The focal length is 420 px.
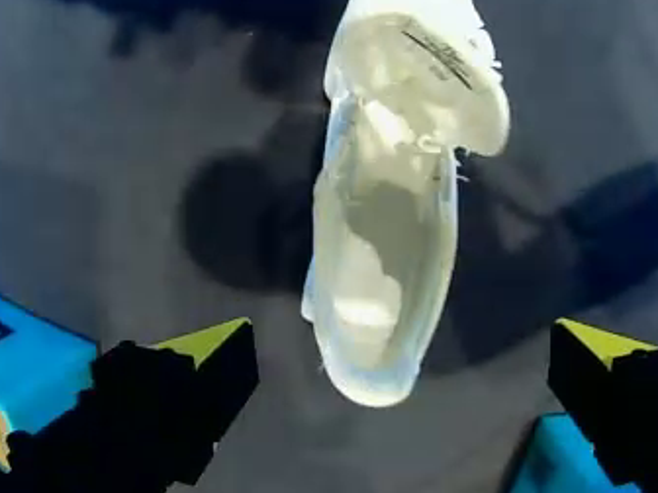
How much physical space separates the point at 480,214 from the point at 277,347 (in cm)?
19.1

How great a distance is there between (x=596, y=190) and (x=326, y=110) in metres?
0.228

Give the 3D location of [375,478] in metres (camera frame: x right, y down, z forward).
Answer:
(0.032, 0.221, 0.347)

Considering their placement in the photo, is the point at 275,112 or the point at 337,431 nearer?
the point at 275,112

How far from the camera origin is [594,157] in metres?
0.281

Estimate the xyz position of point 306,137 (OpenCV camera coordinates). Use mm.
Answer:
(-18, -79, 297)

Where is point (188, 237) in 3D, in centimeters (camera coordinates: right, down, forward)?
(-11.2, -0.4, 31.8)

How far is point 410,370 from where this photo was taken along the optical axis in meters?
0.215

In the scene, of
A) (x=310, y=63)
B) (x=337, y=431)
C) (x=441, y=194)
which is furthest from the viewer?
(x=337, y=431)

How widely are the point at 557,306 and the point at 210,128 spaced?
0.313 metres

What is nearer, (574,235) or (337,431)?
(574,235)

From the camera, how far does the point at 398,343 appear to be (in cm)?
22.8

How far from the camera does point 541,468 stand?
0.295 m

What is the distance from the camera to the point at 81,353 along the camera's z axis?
0.322 meters

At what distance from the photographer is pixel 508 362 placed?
0.317m

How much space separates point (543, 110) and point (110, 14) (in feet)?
1.255

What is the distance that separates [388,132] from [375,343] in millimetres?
115

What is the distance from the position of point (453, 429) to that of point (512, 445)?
0.213 ft

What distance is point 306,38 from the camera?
0.283 m

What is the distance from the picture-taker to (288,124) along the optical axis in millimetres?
296

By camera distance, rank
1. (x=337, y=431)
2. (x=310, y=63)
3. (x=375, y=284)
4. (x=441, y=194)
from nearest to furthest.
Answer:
(x=441, y=194) < (x=375, y=284) < (x=310, y=63) < (x=337, y=431)

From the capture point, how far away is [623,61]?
26.3 centimetres
